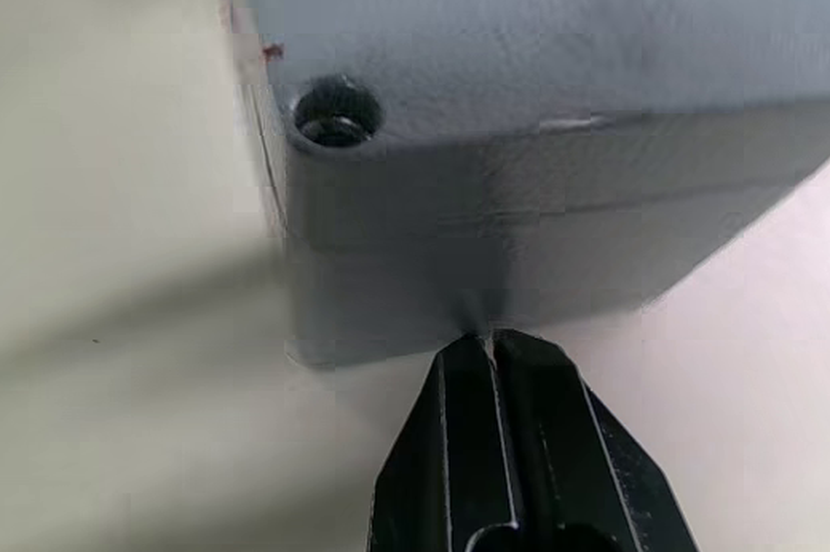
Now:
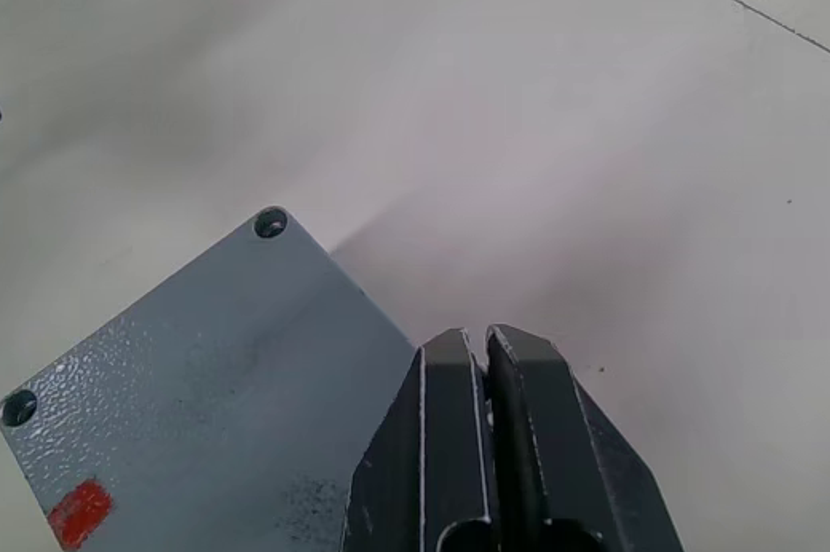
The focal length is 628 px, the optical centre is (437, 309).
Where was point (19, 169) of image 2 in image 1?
out of view
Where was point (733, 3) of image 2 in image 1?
out of view
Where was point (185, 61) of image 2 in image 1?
out of view
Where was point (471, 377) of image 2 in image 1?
on the gripper
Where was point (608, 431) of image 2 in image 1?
on the gripper
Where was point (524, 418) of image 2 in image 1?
on the gripper
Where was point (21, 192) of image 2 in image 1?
out of view
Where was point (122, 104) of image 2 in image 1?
out of view
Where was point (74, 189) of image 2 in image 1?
out of view
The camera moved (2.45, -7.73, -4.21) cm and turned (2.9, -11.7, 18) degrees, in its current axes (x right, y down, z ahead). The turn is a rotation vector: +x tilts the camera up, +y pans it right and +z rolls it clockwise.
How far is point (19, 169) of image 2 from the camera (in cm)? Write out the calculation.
In image 1: out of view, so can't triangulate
Depth ≈ 22.7 cm
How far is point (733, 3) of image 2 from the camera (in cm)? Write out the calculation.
In image 1: out of view, so can't triangulate
Depth ≈ 21.5 cm
